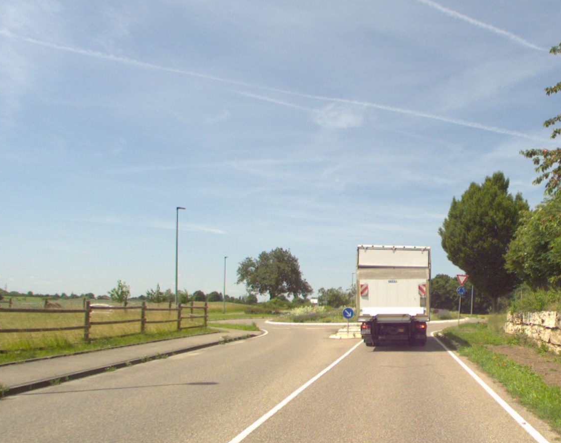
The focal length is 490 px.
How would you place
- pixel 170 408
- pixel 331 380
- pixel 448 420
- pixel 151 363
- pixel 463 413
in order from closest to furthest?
pixel 448 420 → pixel 463 413 → pixel 170 408 → pixel 331 380 → pixel 151 363

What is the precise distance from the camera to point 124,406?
25.0ft

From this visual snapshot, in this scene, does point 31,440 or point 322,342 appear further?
point 322,342

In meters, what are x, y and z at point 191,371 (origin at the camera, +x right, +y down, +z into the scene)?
(-2.01, 3.49, 11.79)

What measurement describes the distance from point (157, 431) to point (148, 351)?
34.8 ft

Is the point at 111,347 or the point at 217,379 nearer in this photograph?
the point at 217,379

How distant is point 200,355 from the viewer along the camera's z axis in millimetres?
15915

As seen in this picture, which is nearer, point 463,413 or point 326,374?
point 463,413

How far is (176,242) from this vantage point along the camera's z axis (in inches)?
1455

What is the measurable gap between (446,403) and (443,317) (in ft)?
130

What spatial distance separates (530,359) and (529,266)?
8.77 meters

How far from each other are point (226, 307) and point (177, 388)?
229 ft

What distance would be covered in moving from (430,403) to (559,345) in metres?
9.11

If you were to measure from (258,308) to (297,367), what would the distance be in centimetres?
6310

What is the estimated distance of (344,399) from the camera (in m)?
7.57

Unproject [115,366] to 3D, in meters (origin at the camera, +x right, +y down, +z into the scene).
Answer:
(-3.90, 3.55, 12.74)

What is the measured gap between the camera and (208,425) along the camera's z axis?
621 cm

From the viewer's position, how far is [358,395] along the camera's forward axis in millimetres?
7816

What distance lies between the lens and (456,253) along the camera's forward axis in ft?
104

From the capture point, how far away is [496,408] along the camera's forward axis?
633cm

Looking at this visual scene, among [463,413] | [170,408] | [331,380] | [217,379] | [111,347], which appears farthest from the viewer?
[111,347]

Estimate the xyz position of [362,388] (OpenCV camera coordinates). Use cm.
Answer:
(149, 303, 862)

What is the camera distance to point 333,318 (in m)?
43.9
